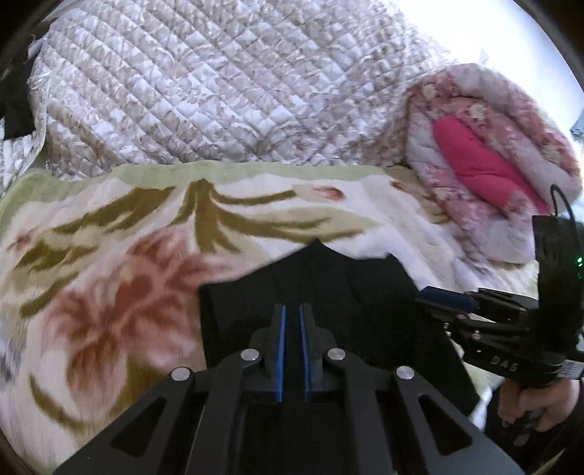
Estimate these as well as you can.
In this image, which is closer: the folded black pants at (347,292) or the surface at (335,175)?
the folded black pants at (347,292)
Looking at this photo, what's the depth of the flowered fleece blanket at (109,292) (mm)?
about 168 mm
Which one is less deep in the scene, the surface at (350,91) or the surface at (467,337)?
the surface at (467,337)
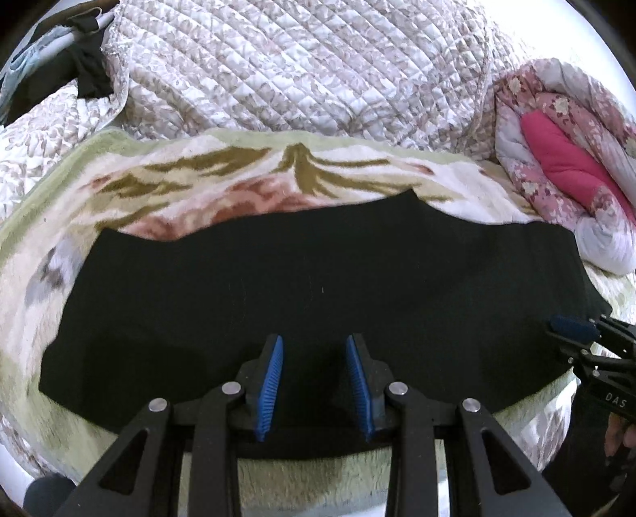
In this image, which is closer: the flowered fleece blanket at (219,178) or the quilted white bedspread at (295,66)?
the flowered fleece blanket
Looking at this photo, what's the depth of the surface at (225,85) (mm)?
about 353 mm
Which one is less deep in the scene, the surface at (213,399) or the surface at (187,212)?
the surface at (213,399)
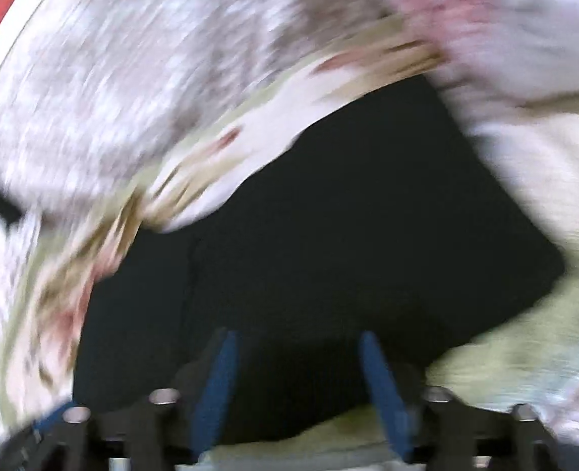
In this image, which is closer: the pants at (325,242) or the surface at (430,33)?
the pants at (325,242)
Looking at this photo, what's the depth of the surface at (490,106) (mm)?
about 176 mm
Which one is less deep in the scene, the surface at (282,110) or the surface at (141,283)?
the surface at (141,283)
